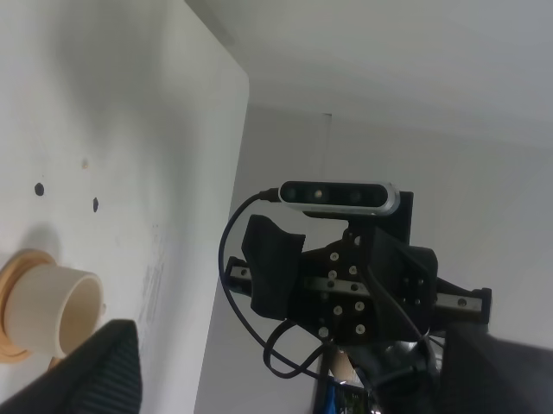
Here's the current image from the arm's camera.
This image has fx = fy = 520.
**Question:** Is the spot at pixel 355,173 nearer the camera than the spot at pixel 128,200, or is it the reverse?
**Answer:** the spot at pixel 128,200

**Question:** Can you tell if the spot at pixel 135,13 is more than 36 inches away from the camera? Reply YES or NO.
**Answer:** NO

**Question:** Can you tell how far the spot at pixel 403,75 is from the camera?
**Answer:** 29.9 inches

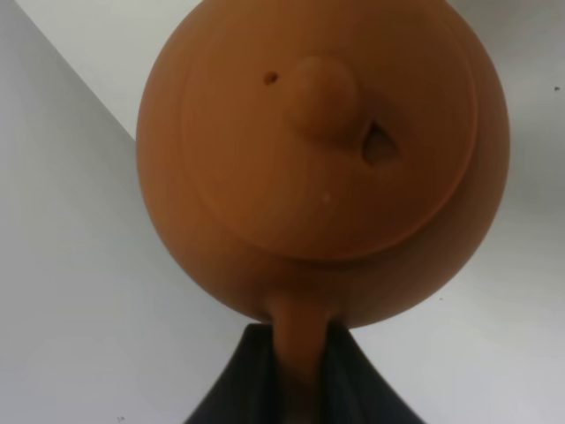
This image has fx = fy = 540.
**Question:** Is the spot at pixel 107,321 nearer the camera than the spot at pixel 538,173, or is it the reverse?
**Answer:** the spot at pixel 538,173

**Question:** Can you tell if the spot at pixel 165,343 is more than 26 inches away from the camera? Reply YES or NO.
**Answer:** NO

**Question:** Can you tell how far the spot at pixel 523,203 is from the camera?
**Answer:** 8.6 inches

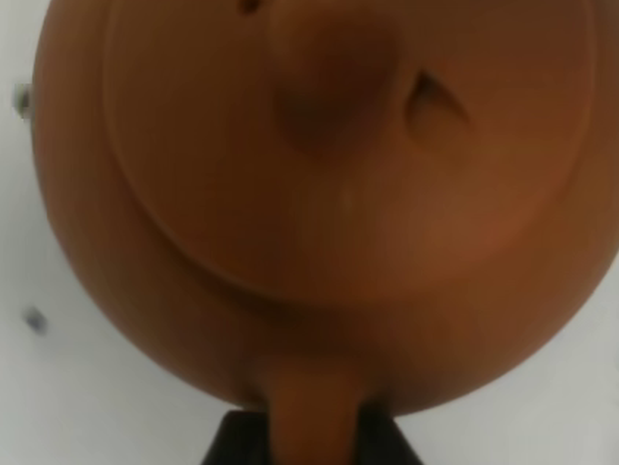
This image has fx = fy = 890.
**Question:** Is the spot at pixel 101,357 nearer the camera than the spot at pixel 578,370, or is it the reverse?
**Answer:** the spot at pixel 578,370

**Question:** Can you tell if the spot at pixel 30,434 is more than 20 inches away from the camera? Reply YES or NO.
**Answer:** NO

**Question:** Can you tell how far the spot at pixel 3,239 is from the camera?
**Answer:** 13.8 inches

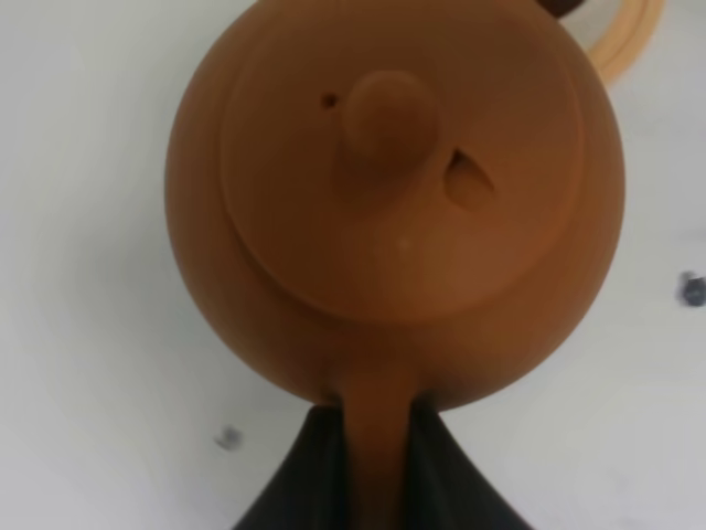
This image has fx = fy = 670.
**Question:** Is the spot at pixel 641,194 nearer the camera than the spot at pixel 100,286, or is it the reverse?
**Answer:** the spot at pixel 641,194

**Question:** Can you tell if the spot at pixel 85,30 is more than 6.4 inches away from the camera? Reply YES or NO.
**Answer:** YES

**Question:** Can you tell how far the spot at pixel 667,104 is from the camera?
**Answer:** 8.3 inches

